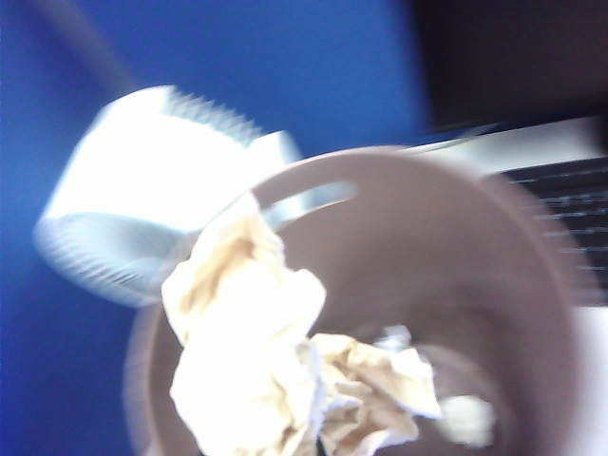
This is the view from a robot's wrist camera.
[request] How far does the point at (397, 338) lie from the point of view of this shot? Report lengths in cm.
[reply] Roughly 40cm.
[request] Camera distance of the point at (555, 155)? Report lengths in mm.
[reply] Maybe 503mm.
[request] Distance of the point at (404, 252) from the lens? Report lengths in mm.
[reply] I'd estimate 312mm.
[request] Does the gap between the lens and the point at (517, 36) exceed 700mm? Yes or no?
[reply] No
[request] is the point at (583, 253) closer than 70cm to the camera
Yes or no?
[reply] Yes
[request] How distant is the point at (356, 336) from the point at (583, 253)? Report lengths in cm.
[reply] That's roughly 23cm.
